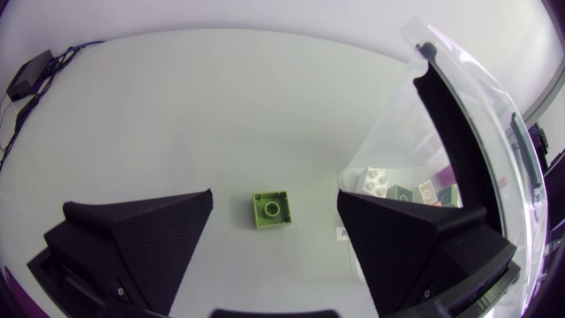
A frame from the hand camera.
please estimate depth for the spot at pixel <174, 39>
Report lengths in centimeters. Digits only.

31.5

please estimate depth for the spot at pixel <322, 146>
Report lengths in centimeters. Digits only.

23.8

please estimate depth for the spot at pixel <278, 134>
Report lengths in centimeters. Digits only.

23.7

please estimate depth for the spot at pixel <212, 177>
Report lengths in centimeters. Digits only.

19.7

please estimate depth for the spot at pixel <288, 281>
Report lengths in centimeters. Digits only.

15.5

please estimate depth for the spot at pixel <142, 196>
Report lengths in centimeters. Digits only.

17.2

